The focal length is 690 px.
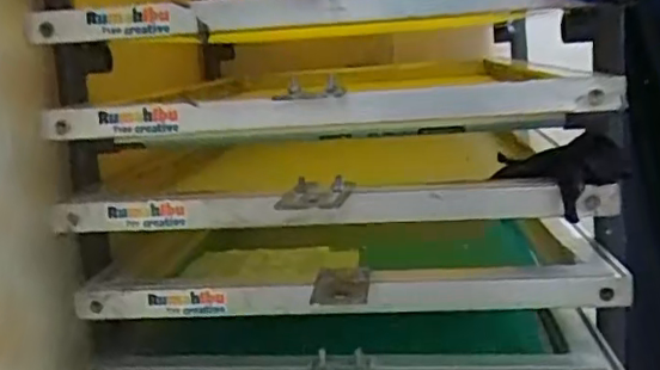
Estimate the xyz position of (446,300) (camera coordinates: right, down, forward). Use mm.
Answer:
(97, 96, 573)

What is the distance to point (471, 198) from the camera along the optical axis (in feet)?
1.792

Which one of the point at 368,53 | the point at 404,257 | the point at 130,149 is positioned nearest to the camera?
the point at 130,149

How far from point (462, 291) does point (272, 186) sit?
274 millimetres

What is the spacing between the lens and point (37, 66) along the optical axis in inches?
23.58

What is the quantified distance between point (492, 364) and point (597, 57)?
29.4cm

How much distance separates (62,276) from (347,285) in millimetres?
287

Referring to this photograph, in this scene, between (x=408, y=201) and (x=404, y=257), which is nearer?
(x=408, y=201)

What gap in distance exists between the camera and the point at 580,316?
0.605 meters

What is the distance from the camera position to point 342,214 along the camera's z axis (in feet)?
1.763

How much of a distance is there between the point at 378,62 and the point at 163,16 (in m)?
0.723

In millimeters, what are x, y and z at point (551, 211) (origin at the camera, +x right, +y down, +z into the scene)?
(176, 21, 548)

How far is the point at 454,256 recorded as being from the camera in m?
0.749

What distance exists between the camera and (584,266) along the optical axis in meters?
0.579

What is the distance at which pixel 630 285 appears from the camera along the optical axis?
0.565m

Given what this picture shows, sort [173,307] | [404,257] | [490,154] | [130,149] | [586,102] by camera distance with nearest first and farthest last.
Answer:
1. [586,102]
2. [173,307]
3. [130,149]
4. [404,257]
5. [490,154]

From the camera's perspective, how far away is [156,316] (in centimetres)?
59.7

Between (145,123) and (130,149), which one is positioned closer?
(145,123)

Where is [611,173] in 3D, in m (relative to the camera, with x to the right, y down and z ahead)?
(0.251, -0.010, 0.614)

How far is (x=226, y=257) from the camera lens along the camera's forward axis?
75.2 centimetres

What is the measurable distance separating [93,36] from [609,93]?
15.81 inches

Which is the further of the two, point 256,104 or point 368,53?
point 368,53

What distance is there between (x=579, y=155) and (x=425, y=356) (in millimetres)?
218
